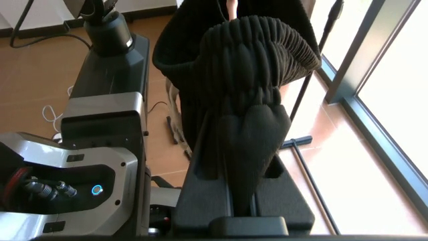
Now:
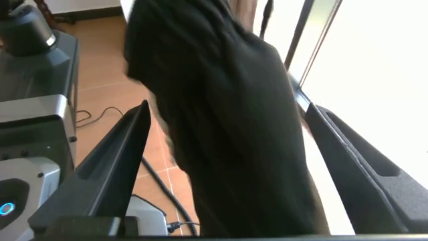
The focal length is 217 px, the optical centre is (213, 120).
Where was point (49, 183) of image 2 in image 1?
[130, 172]
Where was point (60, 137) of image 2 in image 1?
[137, 131]
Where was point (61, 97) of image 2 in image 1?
[138, 94]
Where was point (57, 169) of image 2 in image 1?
[135, 160]
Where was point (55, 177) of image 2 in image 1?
[134, 167]
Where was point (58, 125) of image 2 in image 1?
[136, 120]
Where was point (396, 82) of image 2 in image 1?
out of view
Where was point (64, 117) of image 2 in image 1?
[140, 113]
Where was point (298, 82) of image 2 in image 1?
[355, 87]
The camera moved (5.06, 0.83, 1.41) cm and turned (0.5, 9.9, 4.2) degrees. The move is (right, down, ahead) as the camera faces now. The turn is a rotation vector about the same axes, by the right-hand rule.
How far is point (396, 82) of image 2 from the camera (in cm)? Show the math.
Match in image 1: out of view, so can't triangulate
Depth by eye ≈ 99.4 cm
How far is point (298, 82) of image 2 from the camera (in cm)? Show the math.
Match in image 1: (355, 87)
Lens distortion: small
Without the rotation = (355, 87) rotated by (-0.5, -9.9, -4.2) degrees = (304, 84)
Shift in x = 304 - 298 = 6 px, too small to triangulate
Depth by eye ≈ 160.8 cm
